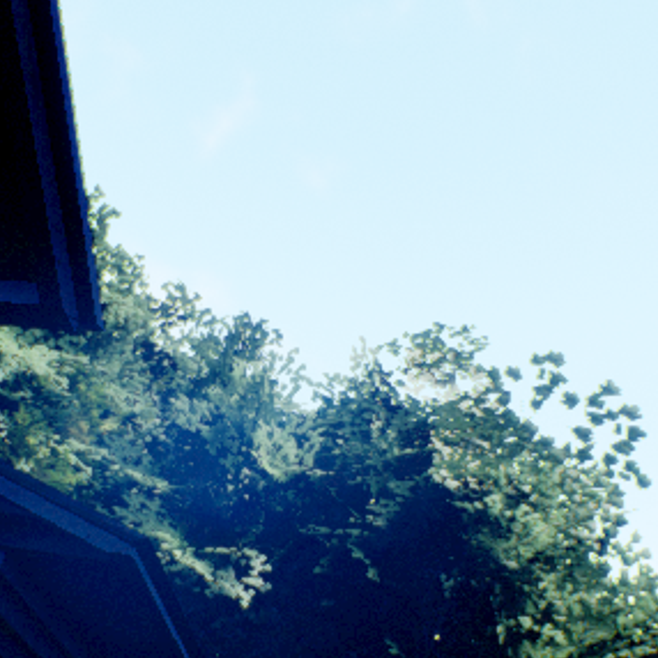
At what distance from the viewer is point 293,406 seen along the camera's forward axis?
24.1 metres

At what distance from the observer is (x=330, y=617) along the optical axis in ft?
68.4

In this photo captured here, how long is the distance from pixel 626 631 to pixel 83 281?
23.3m

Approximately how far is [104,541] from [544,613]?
52.3 ft

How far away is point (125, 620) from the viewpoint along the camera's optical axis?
6265 millimetres

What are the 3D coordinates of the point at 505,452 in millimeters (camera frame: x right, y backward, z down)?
(5400, -23245, 3979)

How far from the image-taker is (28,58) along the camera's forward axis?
2.78m

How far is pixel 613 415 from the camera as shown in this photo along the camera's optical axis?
2484 centimetres

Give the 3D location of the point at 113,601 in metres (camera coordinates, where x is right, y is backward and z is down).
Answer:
(-1.86, -5.97, 2.37)

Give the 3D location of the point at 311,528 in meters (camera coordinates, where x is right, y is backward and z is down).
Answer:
(-0.54, -21.80, 6.13)

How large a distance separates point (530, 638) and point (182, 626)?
14646mm

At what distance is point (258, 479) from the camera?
22.9 metres

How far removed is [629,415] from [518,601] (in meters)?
8.81

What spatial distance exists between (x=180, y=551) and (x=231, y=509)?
10.0 feet

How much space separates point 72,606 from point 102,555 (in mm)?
1199

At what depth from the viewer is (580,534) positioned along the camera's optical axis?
21205mm

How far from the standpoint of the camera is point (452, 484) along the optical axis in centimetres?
2054

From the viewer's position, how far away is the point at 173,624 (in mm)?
5969
